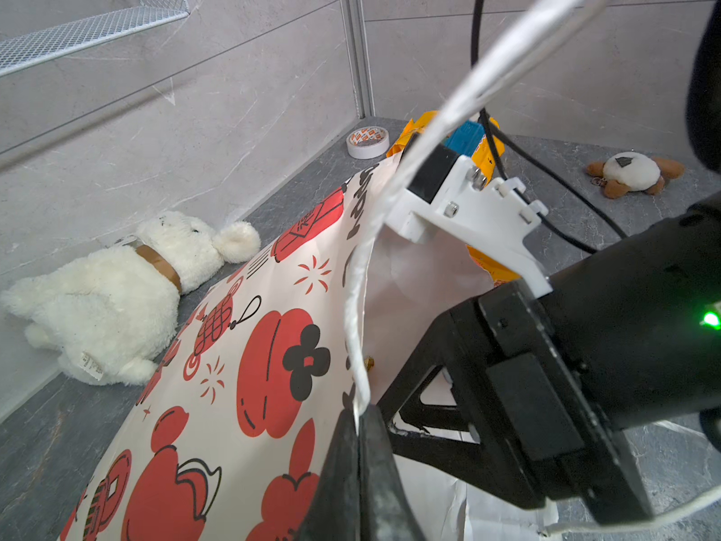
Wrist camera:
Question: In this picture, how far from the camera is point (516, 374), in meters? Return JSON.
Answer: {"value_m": 0.098}

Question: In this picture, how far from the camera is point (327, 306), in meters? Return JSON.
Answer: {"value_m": 0.141}

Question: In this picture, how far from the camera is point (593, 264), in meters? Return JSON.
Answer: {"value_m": 0.112}

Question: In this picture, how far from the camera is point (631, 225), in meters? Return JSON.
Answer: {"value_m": 0.405}

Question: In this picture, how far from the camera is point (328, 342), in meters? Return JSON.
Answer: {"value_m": 0.131}

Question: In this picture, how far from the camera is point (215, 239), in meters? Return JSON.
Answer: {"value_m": 0.446}

